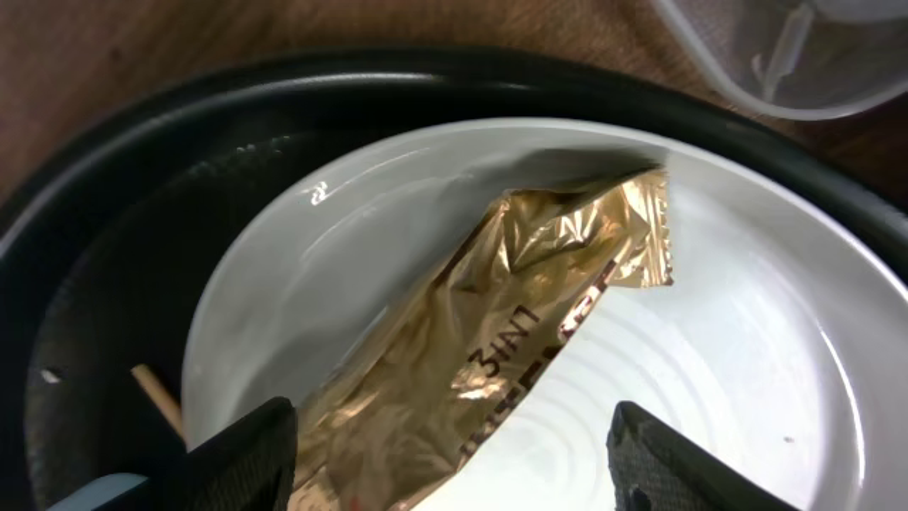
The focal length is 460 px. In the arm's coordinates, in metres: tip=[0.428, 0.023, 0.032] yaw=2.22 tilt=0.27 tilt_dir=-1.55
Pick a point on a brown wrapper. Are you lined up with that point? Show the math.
Brown wrapper: at (534, 281)
Going straight down, the gripper lands at: (458, 398)
Offset right in the image: about 0.015 m
Offset up in the image: about 0.026 m
Image right, in the arm's axes = (cos(yaw), sin(yaw)) = (cos(2.22), sin(2.22)) = (-0.605, 0.797)
Image up, in the arm's axes = (-sin(yaw), cos(yaw)) = (-0.797, -0.605)
Move = offset right * image right + offset up * image up = 0.015 * (-0.605, 0.797) + 0.026 * (-0.797, -0.605) = (-0.030, -0.004) m
New position = tip + move = (0.428, 0.023) + (-0.030, -0.004) = (0.398, 0.019) m
Length of the move = sqrt((-0.030)^2 + (-0.004)^2) = 0.030 m
Lined up (within 0.02 m)? 0.030 >= 0.02, so no
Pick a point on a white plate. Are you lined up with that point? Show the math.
White plate: at (758, 352)
Going straight down, the gripper lands at: (458, 398)
Offset right in the image: about 0.068 m
Offset up in the image: about 0.007 m
Image right, in the arm's axes = (cos(yaw), sin(yaw)) = (cos(2.22), sin(2.22)) = (-0.605, 0.797)
Image up, in the arm's axes = (-sin(yaw), cos(yaw)) = (-0.797, -0.605)
Move = offset right * image right + offset up * image up = 0.068 * (-0.605, 0.797) + 0.007 * (-0.797, -0.605) = (-0.047, 0.050) m
New position = tip + move = (0.428, 0.023) + (-0.047, 0.050) = (0.381, 0.073) m
Length of the move = sqrt((-0.047)^2 + 0.050^2) = 0.069 m
Lined up (within 0.02 m)? 0.069 >= 0.02, so no
